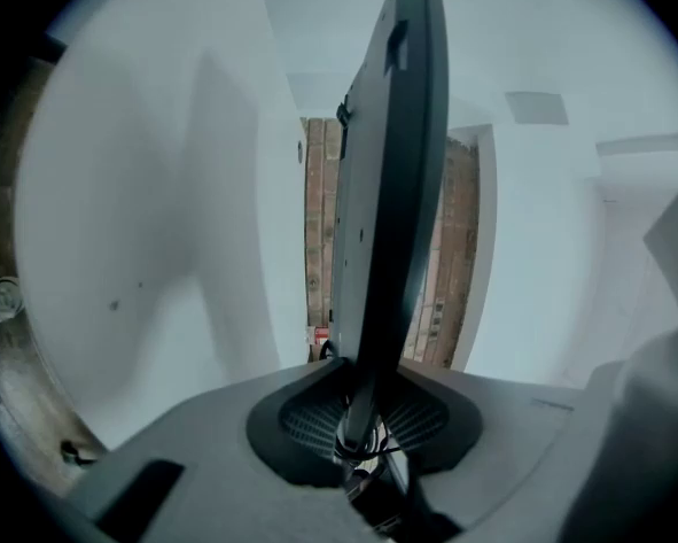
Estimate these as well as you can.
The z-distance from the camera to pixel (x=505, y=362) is 25.4in.
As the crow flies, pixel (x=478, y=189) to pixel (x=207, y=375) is 42.0in.
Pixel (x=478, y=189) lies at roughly 25.3in from the camera.
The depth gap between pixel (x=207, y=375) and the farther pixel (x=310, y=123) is 17.8in.
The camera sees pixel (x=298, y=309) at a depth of 22.3in.
